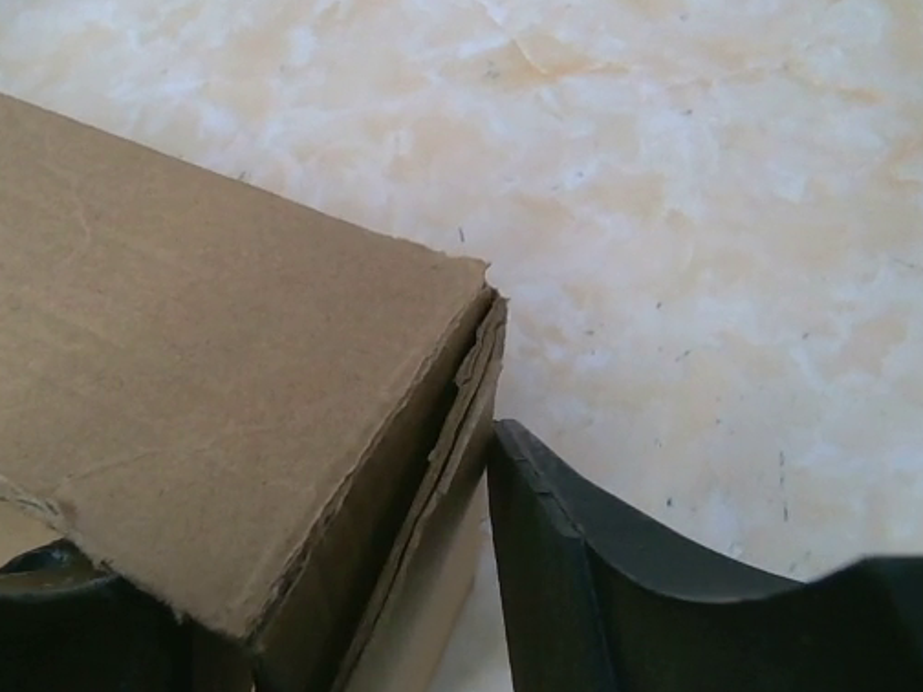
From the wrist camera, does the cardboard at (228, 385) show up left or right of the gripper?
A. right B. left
B. left
